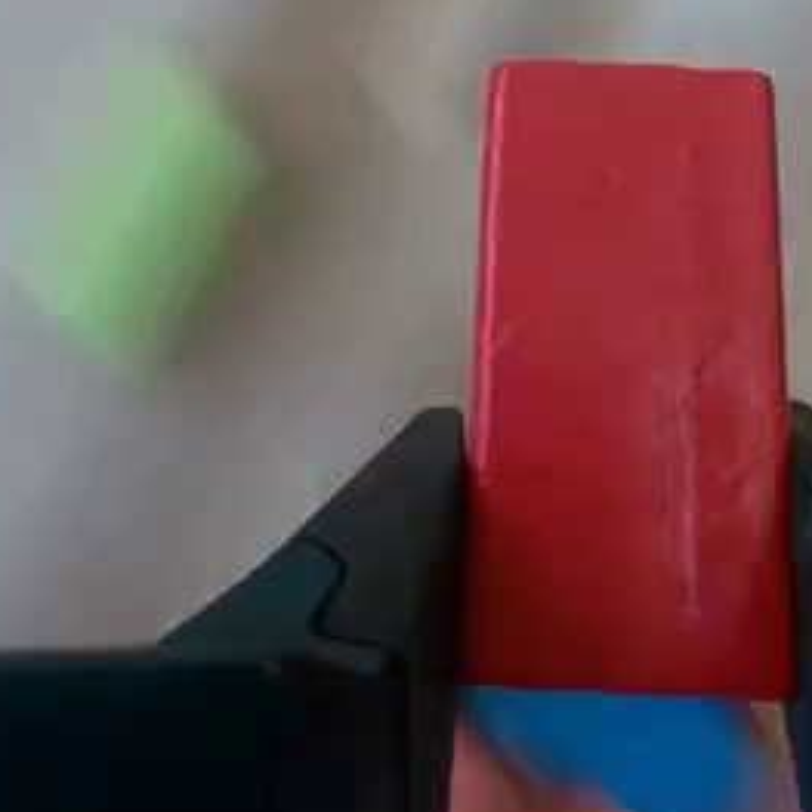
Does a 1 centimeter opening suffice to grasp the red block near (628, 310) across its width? No
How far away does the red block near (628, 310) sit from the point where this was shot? ~9.2 centimeters
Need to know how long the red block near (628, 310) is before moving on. ~5.8 centimeters
